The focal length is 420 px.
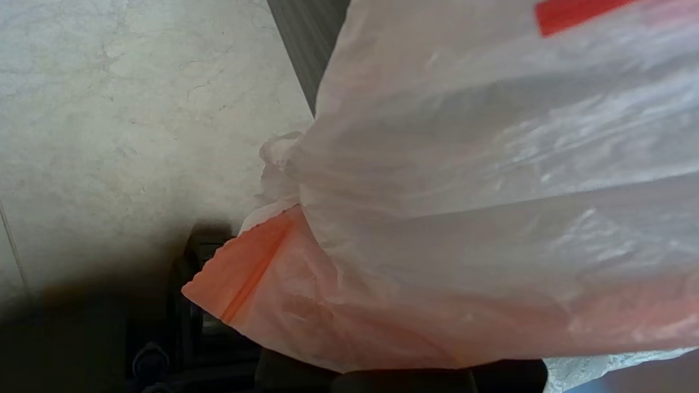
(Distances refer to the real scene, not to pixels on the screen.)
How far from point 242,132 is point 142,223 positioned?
0.152 m

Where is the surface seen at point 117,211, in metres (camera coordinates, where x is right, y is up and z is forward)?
(-0.233, -0.015, 0.405)

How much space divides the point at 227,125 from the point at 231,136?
0.50 inches

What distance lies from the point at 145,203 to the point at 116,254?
0.088 metres

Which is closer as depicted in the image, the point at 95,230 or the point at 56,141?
the point at 56,141

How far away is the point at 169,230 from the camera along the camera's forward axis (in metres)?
0.445

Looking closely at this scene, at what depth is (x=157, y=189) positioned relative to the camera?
1.315ft

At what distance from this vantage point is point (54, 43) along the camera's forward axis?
280mm

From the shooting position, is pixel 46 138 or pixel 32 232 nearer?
pixel 46 138

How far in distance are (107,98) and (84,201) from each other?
0.123 metres

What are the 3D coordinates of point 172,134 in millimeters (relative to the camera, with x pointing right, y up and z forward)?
(-158, 56, 361)

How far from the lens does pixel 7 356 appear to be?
0.375 m

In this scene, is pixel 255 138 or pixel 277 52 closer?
pixel 277 52

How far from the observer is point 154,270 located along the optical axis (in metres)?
0.485

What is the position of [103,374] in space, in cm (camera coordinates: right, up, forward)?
(-20.5, -14.8, 33.5)

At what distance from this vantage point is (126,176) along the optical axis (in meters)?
0.379

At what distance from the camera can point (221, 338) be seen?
0.377 m

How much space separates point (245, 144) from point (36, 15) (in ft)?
0.608

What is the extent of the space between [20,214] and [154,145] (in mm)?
147

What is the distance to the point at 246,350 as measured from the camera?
0.373 meters

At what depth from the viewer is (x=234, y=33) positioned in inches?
12.52
